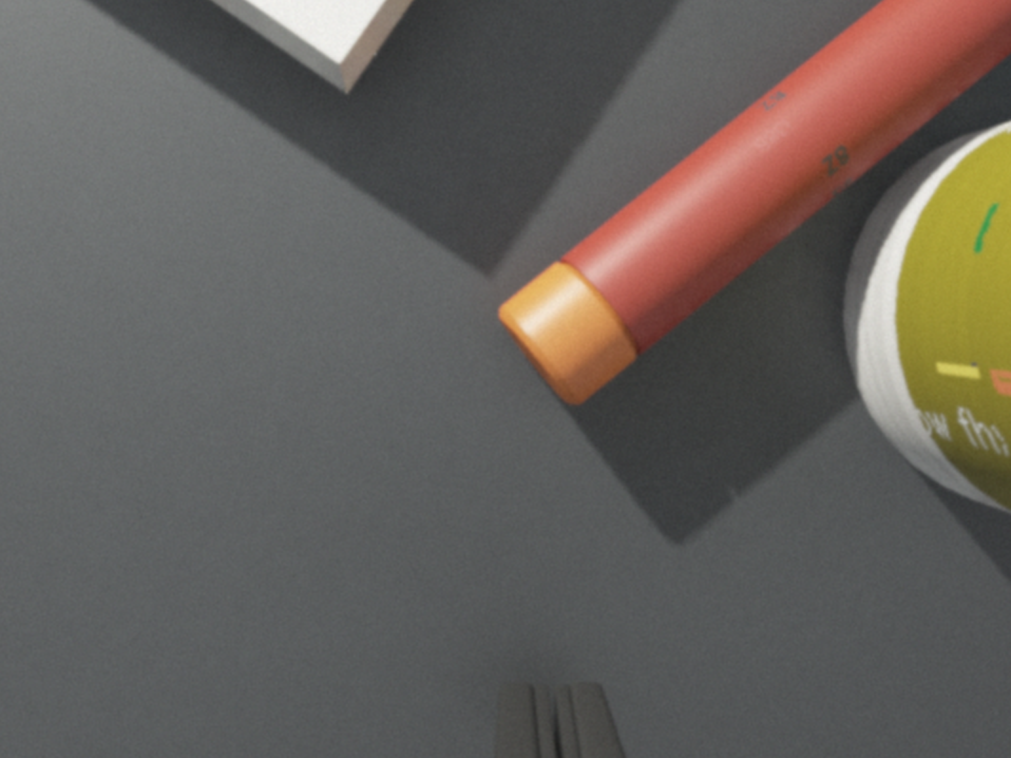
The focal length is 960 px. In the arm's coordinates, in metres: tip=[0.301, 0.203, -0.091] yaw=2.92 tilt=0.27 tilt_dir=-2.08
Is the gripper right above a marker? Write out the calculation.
Marker: at (804, 141)
Going straight down, the gripper lands at: (541, 702)
Gap right in the image ~ 0.034 m
Gap up in the image ~ 0.081 m
Image right, in the arm's axes = (cos(yaw), sin(yaw)) = (cos(2.92), sin(2.92)) = (-0.976, 0.220)
Image up, in the arm's axes = (-sin(yaw), cos(yaw)) = (-0.220, -0.976)
Move = gap right * image right + gap up * image up = 0.034 * (-0.976, 0.220) + 0.081 * (-0.220, -0.976) = (-0.051, -0.072) m
Goal = tip + move = (0.301, 0.203) + (-0.051, -0.072) = (0.250, 0.131) m
Length of the move = sqrt((-0.051)**2 + (-0.072)**2) = 0.088 m
Lined up (within 0.02 m)? 0.088 >= 0.02, so no
